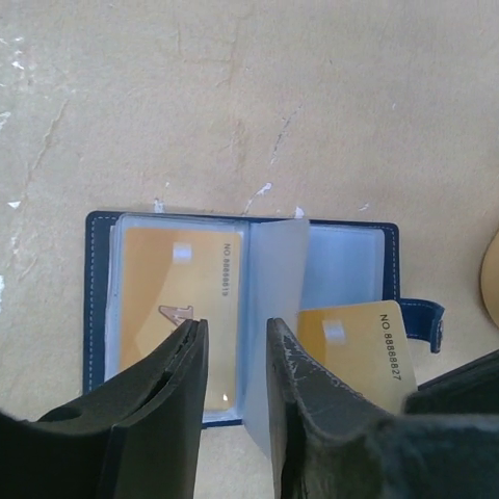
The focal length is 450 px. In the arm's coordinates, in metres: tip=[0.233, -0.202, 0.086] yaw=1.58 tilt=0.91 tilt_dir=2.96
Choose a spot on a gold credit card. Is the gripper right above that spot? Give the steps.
Gold credit card: pixel (180, 272)
Spot straight below the gripper: (208, 312)
Error right in the picture ≈ -0.014 m
Error up in the picture ≈ 0.020 m
Picture right, in the arm's axes = (cos(yaw), sin(yaw)) = (cos(1.58), sin(1.58)) = (-0.009, 1.000)
Picture up, in the arm's axes = (-sin(yaw), cos(yaw)) = (-1.000, -0.009)
Move = error right * picture right + error up * picture up = -0.014 * (-0.009, 1.000) + 0.020 * (-1.000, -0.009) = (-0.020, -0.014) m
Goal = tip + move = (0.233, -0.202) + (-0.020, -0.014) = (0.213, -0.216) m
Length of the move = sqrt((-0.020)^2 + (-0.014)^2) = 0.024 m
Lined up (within 0.02 m)? 0.024 >= 0.02, so no
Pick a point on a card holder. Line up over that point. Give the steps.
Card holder: pixel (348, 257)
Spot straight below the gripper: (208, 312)
Error right in the picture ≈ 0.069 m
Error up in the picture ≈ 0.028 m
Picture right, in the arm's axes = (cos(yaw), sin(yaw)) = (cos(1.58), sin(1.58)) = (-0.009, 1.000)
Picture up, in the arm's axes = (-sin(yaw), cos(yaw)) = (-1.000, -0.009)
Move = error right * picture right + error up * picture up = 0.069 * (-0.009, 1.000) + 0.028 * (-1.000, -0.009) = (-0.029, 0.069) m
Goal = tip + move = (0.233, -0.202) + (-0.029, 0.069) = (0.204, -0.133) m
Length of the move = sqrt((-0.029)^2 + 0.069^2) = 0.075 m
Lined up before moving (within 0.02 m)? 0.075 >= 0.02, so no
